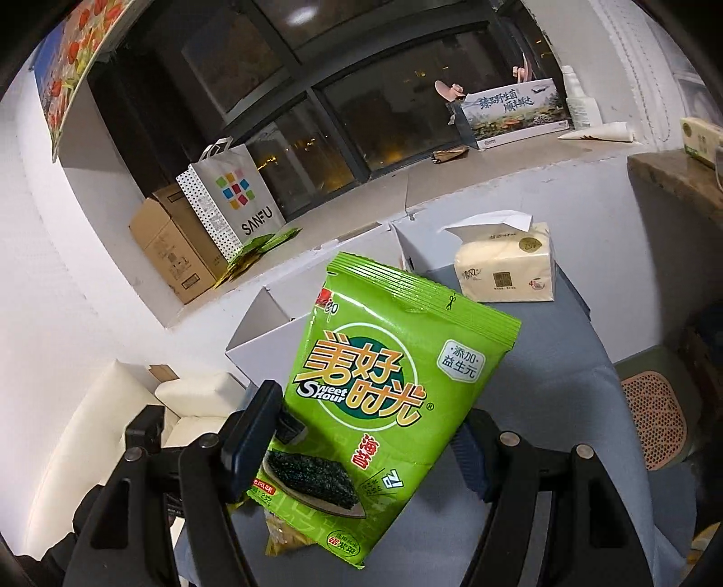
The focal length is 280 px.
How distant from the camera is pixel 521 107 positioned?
472 mm

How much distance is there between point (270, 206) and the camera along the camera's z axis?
102.1 centimetres

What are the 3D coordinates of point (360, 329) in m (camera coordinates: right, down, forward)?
(0.002, 0.006, 0.105)

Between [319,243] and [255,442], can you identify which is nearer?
[255,442]

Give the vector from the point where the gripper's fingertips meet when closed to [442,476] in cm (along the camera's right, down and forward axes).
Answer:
(7.9, 11.7, 8.9)

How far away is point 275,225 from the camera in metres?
1.032

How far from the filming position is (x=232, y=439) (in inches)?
2.97

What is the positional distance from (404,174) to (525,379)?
2.166 ft

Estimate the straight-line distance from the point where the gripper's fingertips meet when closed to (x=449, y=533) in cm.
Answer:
17.5

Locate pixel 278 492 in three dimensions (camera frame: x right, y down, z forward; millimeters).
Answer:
(-33, 76, 96)

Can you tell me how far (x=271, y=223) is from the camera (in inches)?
39.91

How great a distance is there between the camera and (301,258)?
554 mm

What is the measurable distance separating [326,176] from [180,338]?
0.810 m

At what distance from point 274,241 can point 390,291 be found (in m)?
0.712

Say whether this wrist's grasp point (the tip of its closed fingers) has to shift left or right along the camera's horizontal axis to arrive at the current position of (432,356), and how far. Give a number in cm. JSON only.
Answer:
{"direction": "right", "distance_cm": 2.5}

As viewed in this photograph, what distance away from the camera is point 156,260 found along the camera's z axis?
807 millimetres

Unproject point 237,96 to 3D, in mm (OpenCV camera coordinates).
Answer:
(-574, -1046, 952)

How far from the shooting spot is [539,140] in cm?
46.2

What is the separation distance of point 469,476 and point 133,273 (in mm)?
1091

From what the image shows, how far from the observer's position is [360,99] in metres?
0.755

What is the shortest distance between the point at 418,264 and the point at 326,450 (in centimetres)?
45.4

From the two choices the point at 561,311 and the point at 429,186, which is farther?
the point at 429,186

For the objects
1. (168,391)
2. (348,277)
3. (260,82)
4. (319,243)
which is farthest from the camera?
(168,391)

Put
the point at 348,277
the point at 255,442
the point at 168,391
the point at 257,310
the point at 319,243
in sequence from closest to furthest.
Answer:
the point at 255,442 → the point at 348,277 → the point at 257,310 → the point at 319,243 → the point at 168,391

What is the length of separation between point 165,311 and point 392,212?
876 millimetres

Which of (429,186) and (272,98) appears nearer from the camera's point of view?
(429,186)

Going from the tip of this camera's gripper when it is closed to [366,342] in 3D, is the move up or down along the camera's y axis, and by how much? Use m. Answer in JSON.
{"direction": "up", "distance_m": 0.025}
